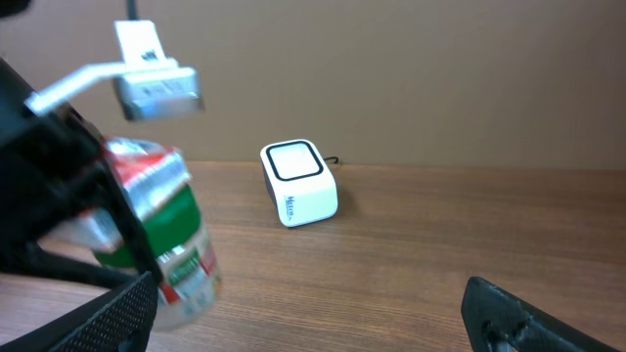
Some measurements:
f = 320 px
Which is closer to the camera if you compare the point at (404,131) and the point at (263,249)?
The point at (263,249)
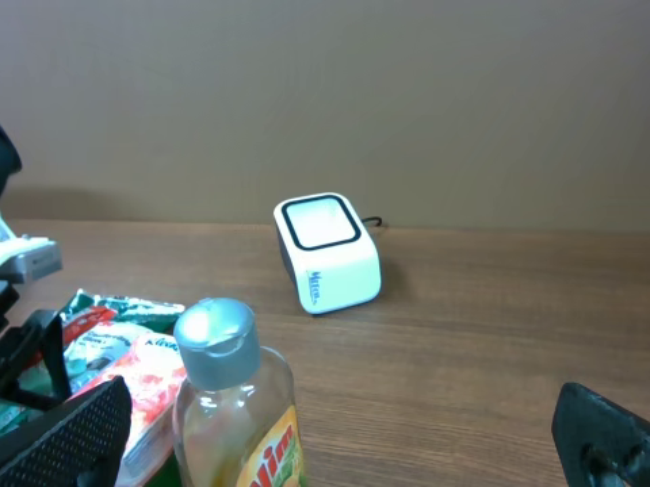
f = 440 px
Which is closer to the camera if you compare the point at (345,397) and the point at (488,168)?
The point at (345,397)
